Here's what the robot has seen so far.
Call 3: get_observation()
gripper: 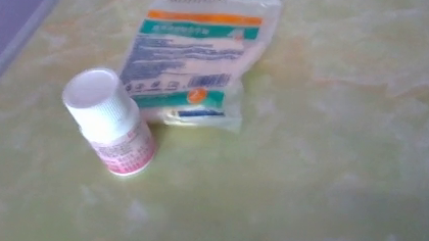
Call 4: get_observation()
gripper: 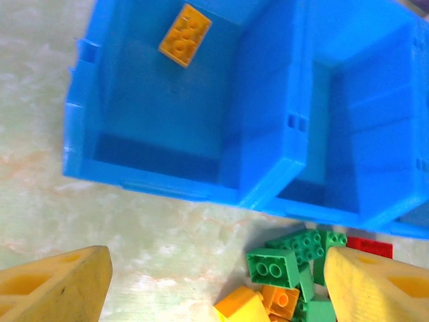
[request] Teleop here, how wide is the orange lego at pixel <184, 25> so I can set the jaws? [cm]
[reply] 3.4
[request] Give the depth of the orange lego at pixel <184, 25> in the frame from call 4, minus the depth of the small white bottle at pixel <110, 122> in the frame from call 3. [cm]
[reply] 10.3
